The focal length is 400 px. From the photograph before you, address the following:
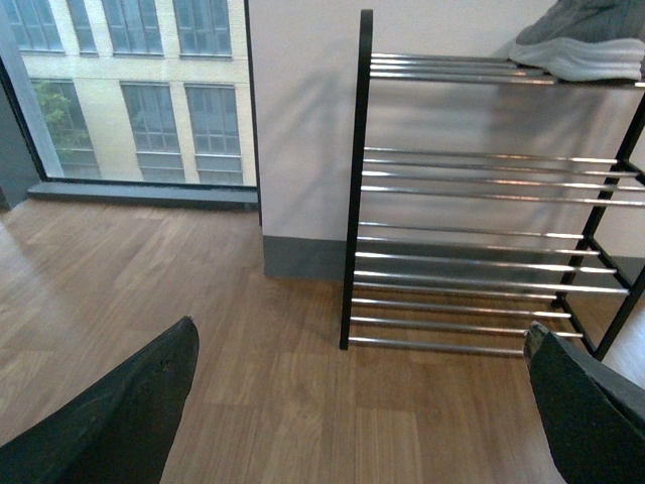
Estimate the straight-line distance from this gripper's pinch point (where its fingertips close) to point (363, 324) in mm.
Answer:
729

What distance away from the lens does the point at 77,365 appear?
0.75 m

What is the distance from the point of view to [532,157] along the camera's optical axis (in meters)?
0.73

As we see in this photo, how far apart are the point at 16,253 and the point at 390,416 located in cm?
105.5

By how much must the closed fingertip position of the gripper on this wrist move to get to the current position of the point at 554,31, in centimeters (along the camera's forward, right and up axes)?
(40.9, 29.0, 29.8)

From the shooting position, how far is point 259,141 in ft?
2.55

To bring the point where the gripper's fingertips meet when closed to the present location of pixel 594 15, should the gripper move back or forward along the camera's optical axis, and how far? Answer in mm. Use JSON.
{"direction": "forward", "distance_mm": 363}

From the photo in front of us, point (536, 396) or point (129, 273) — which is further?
point (129, 273)

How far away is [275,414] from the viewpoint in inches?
25.92

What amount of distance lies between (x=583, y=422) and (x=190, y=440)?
2.162ft

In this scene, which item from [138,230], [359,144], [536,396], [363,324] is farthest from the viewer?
[138,230]

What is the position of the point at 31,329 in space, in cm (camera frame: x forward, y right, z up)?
(82.9, -60.4, -17.0)

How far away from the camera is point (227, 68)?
123.8 centimetres

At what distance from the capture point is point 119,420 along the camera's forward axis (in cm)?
6.8

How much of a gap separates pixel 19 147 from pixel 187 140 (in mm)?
548

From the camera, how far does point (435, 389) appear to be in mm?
699

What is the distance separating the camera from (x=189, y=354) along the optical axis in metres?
0.09

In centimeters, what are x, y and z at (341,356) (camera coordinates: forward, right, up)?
(75.7, 3.6, -20.5)

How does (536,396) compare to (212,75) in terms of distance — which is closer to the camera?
(536,396)

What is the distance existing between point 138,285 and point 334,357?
510mm

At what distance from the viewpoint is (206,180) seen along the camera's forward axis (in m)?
1.42

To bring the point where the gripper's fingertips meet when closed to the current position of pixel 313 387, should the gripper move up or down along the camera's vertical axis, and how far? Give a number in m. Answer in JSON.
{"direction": "down", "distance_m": 0.223}

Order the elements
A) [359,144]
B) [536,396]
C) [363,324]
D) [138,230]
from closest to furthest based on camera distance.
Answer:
[536,396] → [359,144] → [363,324] → [138,230]

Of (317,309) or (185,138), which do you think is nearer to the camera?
(317,309)

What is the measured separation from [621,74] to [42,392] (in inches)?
38.16

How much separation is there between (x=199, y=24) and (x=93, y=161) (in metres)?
0.62

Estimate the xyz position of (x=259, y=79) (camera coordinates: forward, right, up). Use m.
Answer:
(0.711, -0.111, 0.299)
